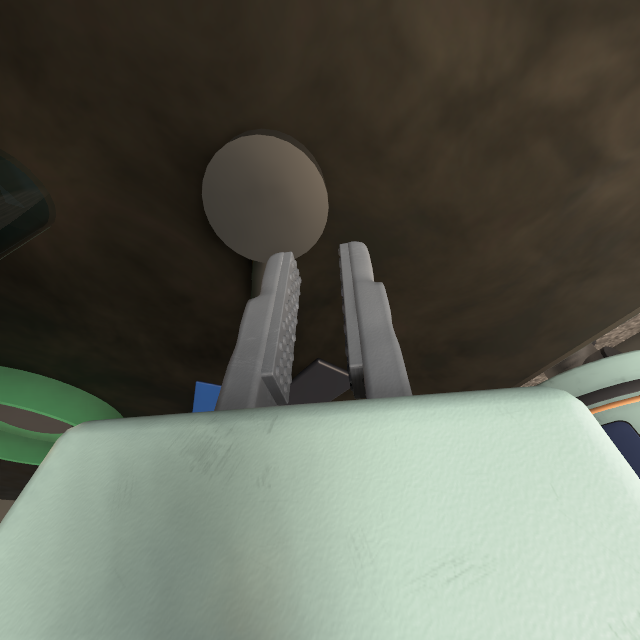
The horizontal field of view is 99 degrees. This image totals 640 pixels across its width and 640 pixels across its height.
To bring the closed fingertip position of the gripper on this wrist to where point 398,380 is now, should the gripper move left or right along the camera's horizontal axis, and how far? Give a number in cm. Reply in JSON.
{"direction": "right", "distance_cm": 1.8}

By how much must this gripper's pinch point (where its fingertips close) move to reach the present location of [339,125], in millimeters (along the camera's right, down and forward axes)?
(12, -75, 29)

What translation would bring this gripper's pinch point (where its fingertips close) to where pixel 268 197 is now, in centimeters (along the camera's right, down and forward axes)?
(-3.1, -3.6, 3.4)

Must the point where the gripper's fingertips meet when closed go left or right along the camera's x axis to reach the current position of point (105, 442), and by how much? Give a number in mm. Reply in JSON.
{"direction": "left", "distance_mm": 35}

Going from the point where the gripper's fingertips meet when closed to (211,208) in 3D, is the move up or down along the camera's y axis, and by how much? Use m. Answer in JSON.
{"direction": "up", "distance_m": 0.030}

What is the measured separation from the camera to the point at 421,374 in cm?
33.5

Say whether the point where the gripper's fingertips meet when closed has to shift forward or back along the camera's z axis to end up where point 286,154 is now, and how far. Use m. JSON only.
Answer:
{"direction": "forward", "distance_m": 0.020}

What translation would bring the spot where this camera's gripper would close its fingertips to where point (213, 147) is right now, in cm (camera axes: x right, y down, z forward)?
(-6.5, -6.8, 3.7)

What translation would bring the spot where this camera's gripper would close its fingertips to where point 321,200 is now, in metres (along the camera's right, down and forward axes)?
(0.001, -0.035, 0.037)

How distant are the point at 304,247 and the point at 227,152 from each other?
6.9 centimetres

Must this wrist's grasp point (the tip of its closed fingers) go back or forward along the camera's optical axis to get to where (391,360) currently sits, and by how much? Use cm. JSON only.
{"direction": "back", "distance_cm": 6.5}

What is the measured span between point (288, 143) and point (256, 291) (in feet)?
0.366

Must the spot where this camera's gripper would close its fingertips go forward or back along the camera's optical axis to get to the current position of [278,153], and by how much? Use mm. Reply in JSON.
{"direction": "forward", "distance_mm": 19}

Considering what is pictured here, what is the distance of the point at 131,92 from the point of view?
0.489 feet

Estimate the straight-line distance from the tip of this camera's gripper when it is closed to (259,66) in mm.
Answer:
99

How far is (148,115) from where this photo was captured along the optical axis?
15.6 cm

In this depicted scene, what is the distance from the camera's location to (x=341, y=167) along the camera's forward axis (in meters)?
0.174

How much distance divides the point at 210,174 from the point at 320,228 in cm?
7.0

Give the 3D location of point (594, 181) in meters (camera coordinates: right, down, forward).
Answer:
(0.180, -0.091, 0.179)

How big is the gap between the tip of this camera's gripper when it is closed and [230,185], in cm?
7.2
